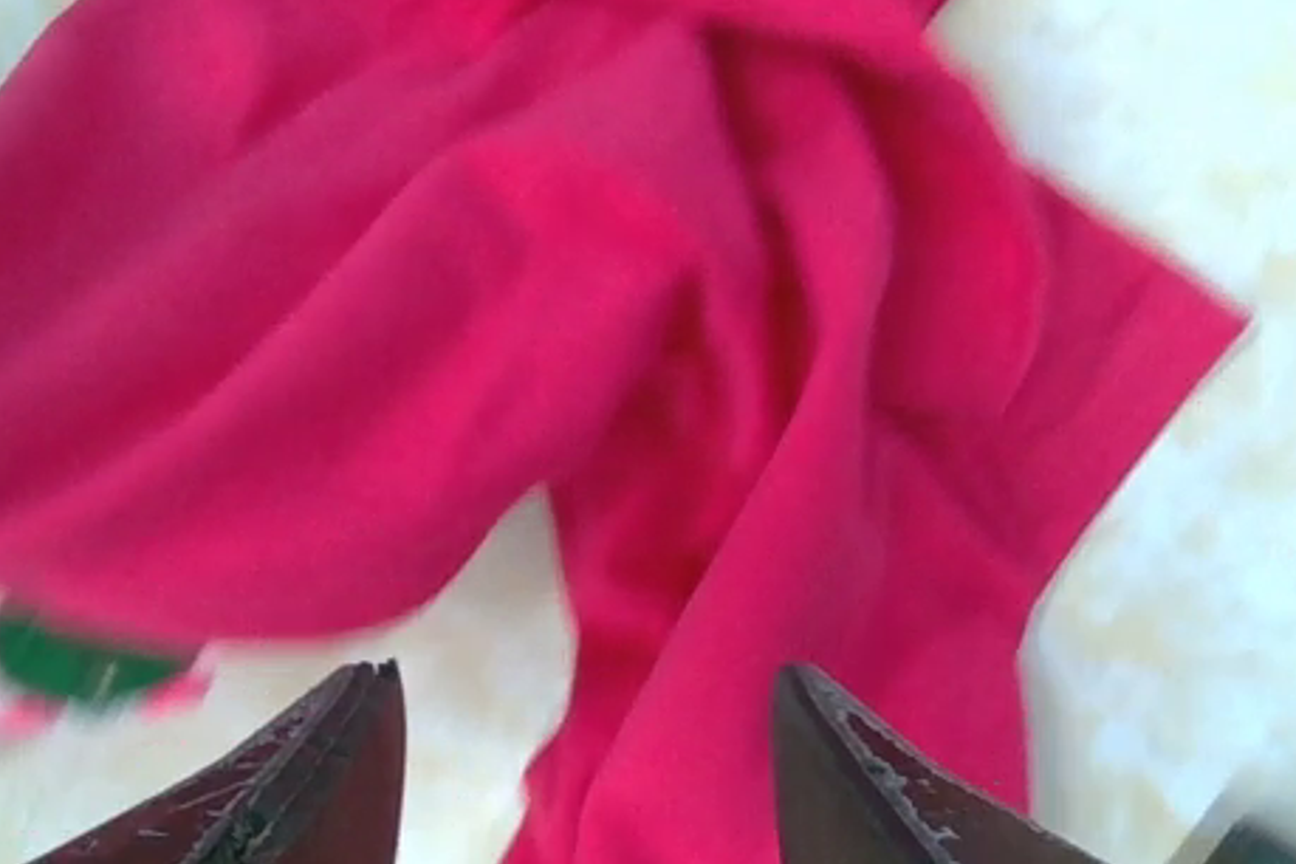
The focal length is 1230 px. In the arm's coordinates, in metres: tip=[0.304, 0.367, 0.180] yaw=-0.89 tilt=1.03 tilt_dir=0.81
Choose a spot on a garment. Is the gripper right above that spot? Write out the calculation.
Garment: at (489, 187)
Where the gripper would land: (701, 697)
Gap right in the picture ≈ -0.038 m
Gap up in the picture ≈ 0.103 m
Picture right, in the arm's axes = (cos(yaw), sin(yaw)) = (cos(-0.89), sin(-0.89)) = (0.629, -0.777)
Picture up, in the arm's axes = (-sin(yaw), cos(yaw)) = (0.777, 0.629)
Move = gap right * picture right + gap up * picture up = -0.038 * (0.629, -0.777) + 0.103 * (0.777, 0.629) = (0.056, 0.094) m
New position = tip + move = (0.304, 0.367) + (0.056, 0.094) = (0.360, 0.461) m
Distance to move = sqrt(0.056^2 + 0.094^2) = 0.109 m
Lined up (within 0.02 m)? 0.109 >= 0.02, so no
